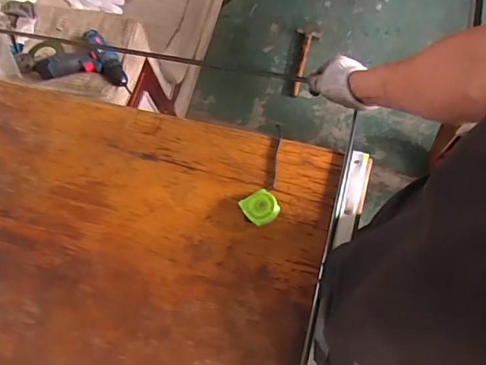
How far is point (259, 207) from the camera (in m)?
0.705
